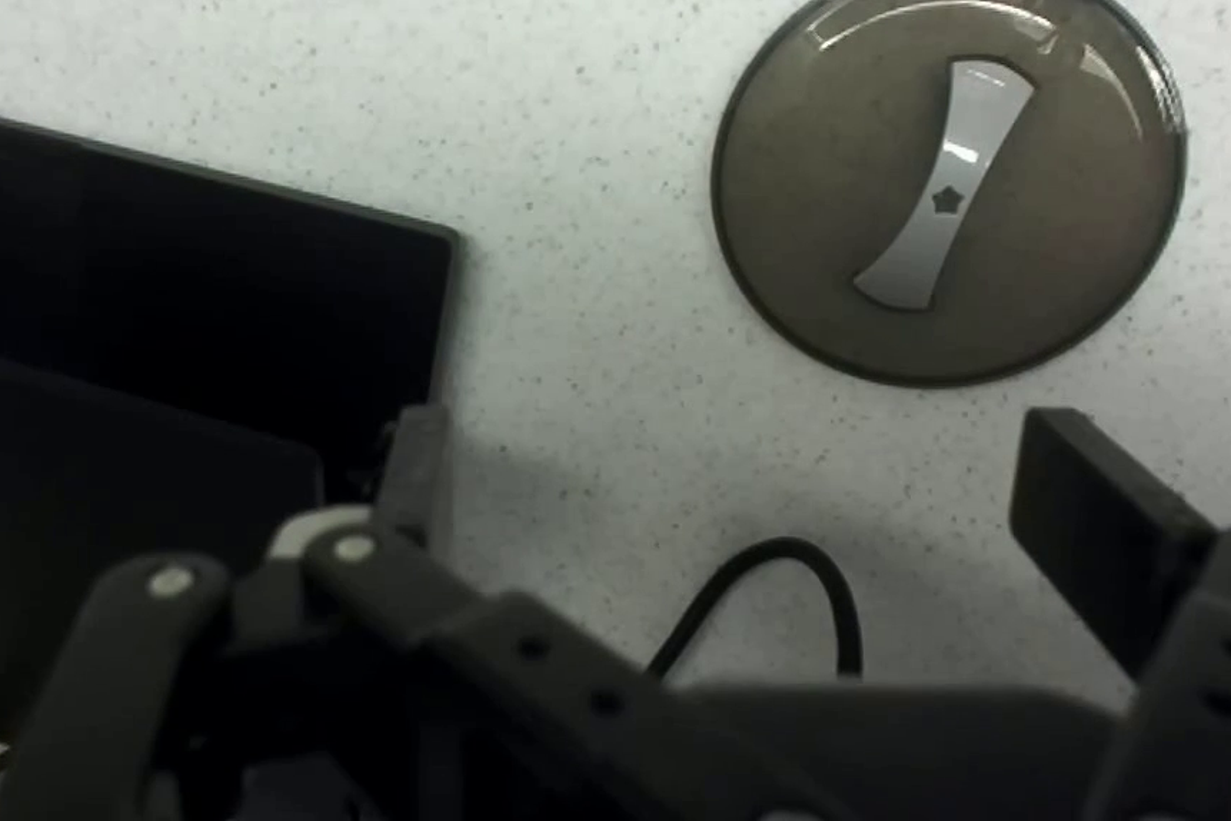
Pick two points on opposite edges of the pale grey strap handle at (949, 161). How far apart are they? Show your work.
Actual span ≈ 6.6 cm
Opposite edges: (881, 302), (998, 63)
Span in the image = √((998 - 881)² + (302 - 63)²) = 266 px
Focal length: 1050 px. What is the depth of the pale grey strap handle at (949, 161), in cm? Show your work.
Depth = focal length × actual span / span in the image = 1050 × 6.6 / 266 = 26.1 cm
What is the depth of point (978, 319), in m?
0.279
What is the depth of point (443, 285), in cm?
29.1
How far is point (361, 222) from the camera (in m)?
0.290
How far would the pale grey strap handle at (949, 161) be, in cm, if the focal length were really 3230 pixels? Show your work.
Depth = focal length × actual span / span in the image = 3230 × 6.6 / 266 = 80.1 cm
